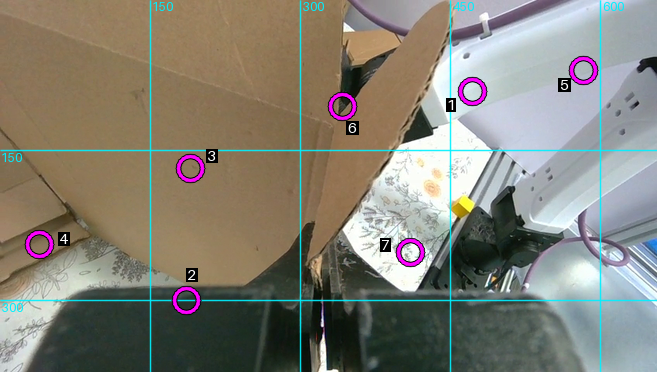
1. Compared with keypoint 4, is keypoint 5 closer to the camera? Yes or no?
yes
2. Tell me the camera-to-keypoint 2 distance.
1.3 in
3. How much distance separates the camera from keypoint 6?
12.0 in
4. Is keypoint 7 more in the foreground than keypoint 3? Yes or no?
no
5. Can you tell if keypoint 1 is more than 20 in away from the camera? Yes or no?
no
